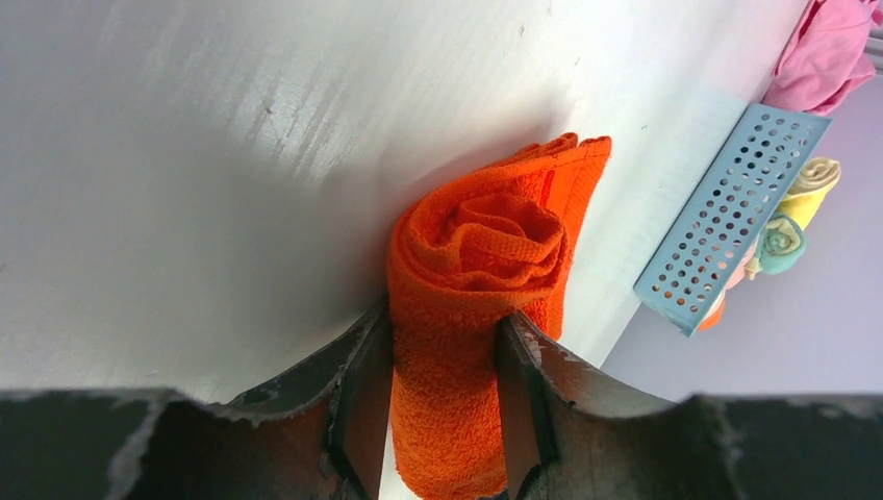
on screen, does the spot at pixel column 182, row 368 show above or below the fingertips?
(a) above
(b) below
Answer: (b) below
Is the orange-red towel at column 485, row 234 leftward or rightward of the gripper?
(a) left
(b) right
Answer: (b) right
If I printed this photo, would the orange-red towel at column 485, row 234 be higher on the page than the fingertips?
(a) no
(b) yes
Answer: (b) yes
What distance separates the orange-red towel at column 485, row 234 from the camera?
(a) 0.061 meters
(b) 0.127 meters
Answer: (b) 0.127 meters
